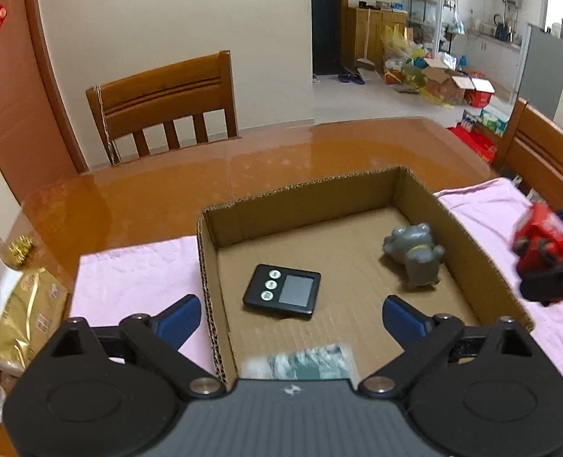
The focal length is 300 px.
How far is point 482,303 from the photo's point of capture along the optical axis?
0.23 metres

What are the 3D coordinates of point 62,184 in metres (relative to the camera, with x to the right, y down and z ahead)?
(-0.464, -0.092, 0.496)

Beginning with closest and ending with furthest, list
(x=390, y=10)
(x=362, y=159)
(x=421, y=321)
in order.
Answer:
(x=421, y=321) → (x=362, y=159) → (x=390, y=10)

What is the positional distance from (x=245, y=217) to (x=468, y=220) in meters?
0.31

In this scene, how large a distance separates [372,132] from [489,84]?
128.04 inches

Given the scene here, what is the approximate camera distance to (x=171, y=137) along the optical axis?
733 millimetres

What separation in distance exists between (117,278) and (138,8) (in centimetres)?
179.5

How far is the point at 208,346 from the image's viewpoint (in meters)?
0.26

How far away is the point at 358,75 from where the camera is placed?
3111 mm

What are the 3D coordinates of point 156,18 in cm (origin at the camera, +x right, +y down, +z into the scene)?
(-77.2, -126.7, 134.3)

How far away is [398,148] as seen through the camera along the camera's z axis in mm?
504

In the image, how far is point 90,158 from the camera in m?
1.86

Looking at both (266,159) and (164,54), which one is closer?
(266,159)

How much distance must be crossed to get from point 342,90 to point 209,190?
2.82 metres

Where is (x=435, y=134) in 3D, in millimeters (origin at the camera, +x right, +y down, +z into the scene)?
(326, -201, 545)

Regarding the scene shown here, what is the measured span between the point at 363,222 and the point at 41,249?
1.636 ft

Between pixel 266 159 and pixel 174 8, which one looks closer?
pixel 266 159

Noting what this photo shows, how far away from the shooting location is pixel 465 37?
10.449ft

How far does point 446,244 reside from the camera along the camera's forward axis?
0.28m

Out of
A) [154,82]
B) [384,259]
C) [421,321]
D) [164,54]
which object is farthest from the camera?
[164,54]

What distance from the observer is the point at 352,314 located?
0.877 feet

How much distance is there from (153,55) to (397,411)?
79.92 inches

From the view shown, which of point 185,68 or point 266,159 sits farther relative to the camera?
point 185,68
